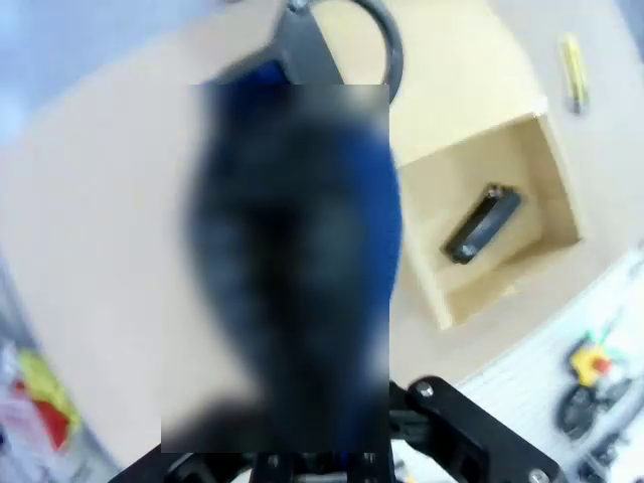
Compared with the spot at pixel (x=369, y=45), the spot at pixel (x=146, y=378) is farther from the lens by 7 cm.
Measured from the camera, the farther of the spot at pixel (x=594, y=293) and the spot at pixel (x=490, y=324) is the spot at pixel (x=594, y=293).
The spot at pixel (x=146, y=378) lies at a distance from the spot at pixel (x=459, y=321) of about 39 cm.
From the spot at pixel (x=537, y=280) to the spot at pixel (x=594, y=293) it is 34 cm.
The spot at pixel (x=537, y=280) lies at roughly 49 cm from the camera.
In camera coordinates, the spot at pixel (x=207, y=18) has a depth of 39 cm.
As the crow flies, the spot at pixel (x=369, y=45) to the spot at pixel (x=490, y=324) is 40 cm.
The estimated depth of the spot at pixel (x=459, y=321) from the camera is 38 cm.
